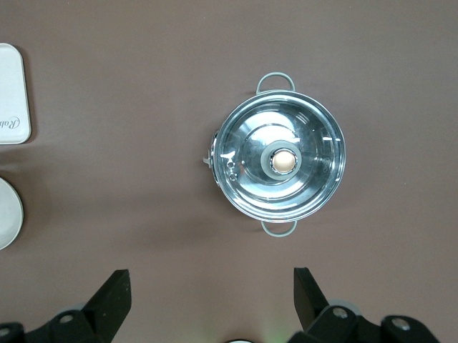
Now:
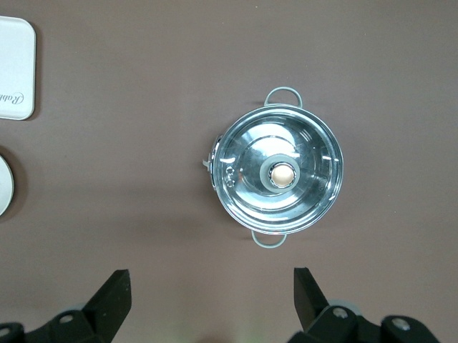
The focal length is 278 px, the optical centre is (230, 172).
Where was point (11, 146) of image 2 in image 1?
[14, 171]
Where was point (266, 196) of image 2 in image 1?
[271, 185]
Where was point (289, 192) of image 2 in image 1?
[294, 178]
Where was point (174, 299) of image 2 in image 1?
[194, 299]
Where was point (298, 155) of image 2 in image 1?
[298, 139]
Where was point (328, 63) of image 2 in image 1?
[316, 42]
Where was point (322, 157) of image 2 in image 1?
[322, 138]
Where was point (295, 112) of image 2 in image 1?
[289, 96]
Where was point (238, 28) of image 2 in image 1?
[220, 21]
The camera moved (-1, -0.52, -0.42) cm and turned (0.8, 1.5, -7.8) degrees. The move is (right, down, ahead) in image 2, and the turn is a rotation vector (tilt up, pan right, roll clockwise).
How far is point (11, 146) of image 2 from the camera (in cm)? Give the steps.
In image 1: (14, 171)
Lens distortion: small
Without the rotation = (14, 171) rotated by (-0.8, -1.5, 7.8) degrees = (4, 144)
Disparity in x = 4 - 11 = -7 px, too small to triangulate
Depth ≈ 63.8 cm
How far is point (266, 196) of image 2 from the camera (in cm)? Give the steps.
In image 1: (271, 185)
Lens distortion: small
Without the rotation = (271, 185) rotated by (-0.8, -1.5, 7.8) degrees = (261, 194)
Disparity in x = 261 - 266 = -5 px, too small to triangulate
Depth ≈ 58.8 cm
